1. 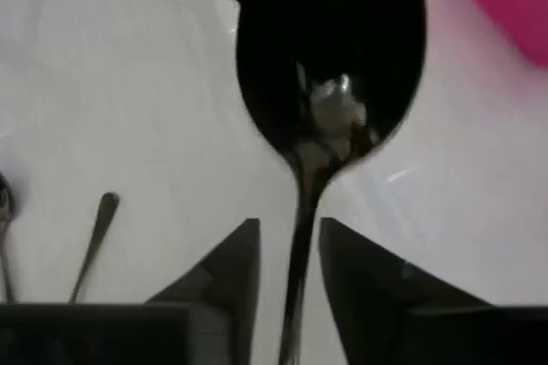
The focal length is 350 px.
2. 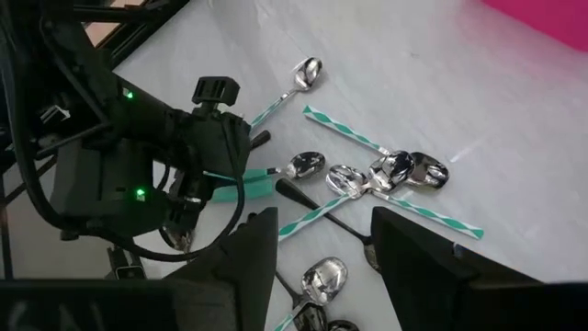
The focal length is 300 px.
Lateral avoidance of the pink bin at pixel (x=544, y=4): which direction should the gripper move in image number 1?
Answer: left
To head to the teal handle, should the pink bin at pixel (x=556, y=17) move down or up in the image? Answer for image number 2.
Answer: down
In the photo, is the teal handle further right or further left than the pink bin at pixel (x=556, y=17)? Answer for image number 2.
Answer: left
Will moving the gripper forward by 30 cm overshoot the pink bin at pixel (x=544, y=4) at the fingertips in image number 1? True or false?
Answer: true
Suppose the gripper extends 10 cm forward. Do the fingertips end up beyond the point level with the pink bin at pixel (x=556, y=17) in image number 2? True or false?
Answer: false
